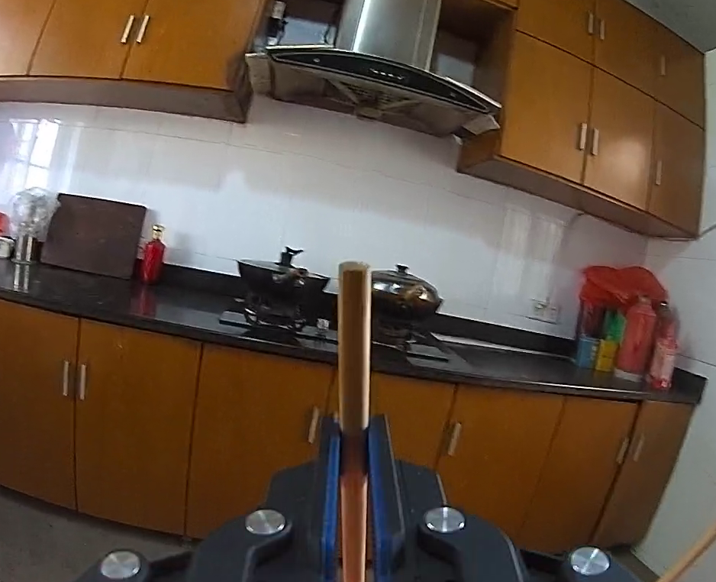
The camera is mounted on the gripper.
Q1. Estimate the distance from the camera to the surface at (656,500).
Options: 18.0 feet | 5.3 feet | 33.2 feet | 9.7 feet
A1. 5.3 feet

Q2. how far away is the surface at (189,33) from the camera in this shot
Options: 2.7 feet | 1.6 feet | 4.4 feet | 7.4 feet
A2. 4.4 feet

Q3. Which is at a greater distance from the camera, the surface at (127,487) or the surface at (575,49)?
Options: the surface at (575,49) | the surface at (127,487)
A3. the surface at (575,49)

Q4. What distance is the surface at (617,85) from the camera at?
Options: 8.6 feet | 13.8 feet | 5.3 feet | 22.2 feet
A4. 5.3 feet

Q5. How far does the camera sit from the surface at (82,156)?
Options: 3.5 feet | 5.5 feet
A5. 5.5 feet

Q6. What's the distance from my viewpoint to the surface at (678,495)?
Options: 5.0 feet | 3.4 feet
A6. 5.0 feet

Q7. Let me check the distance from the surface at (617,85) to the surface at (575,49).
Options: 0.5 feet | 0.8 feet | 1.2 feet
A7. 0.8 feet

